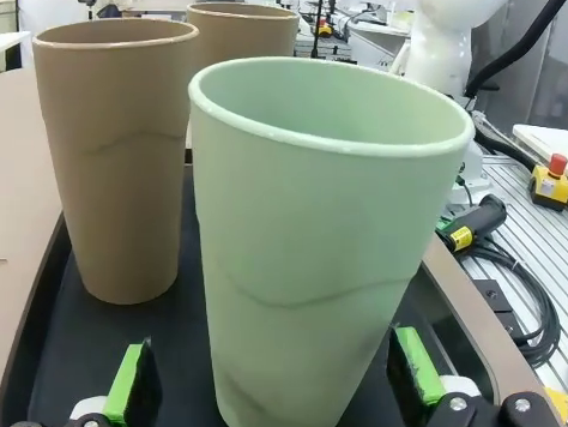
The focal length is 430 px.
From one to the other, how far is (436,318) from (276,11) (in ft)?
0.853

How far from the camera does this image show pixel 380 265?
0.377ft

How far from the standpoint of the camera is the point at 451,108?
0.436ft

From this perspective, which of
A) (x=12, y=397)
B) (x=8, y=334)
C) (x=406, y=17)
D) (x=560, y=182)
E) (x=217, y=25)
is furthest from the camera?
(x=406, y=17)

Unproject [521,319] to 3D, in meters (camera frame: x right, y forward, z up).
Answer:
(0.303, 0.486, -0.137)

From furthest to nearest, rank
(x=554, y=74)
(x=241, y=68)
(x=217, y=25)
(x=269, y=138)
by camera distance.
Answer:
1. (x=554, y=74)
2. (x=217, y=25)
3. (x=241, y=68)
4. (x=269, y=138)

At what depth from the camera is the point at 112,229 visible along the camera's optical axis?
0.215 meters

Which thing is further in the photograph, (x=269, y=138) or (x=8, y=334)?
(x=8, y=334)

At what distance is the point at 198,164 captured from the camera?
0.393 feet

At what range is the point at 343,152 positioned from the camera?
0.092 m

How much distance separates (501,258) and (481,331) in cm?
37.5

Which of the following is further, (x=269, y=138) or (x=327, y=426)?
(x=327, y=426)

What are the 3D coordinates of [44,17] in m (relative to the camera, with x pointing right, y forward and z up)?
(-1.701, 2.536, 1.381)

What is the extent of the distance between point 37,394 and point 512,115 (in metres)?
3.890

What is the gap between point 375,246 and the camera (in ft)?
0.357

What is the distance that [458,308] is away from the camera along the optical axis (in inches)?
11.07

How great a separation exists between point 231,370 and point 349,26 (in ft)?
7.975

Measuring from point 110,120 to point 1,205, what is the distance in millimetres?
224

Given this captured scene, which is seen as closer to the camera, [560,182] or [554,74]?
[560,182]

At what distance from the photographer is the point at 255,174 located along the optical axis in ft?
0.333

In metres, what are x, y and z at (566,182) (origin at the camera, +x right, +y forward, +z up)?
(0.563, 0.738, 0.057)

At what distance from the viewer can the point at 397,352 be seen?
135mm

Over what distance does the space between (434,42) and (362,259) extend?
643mm
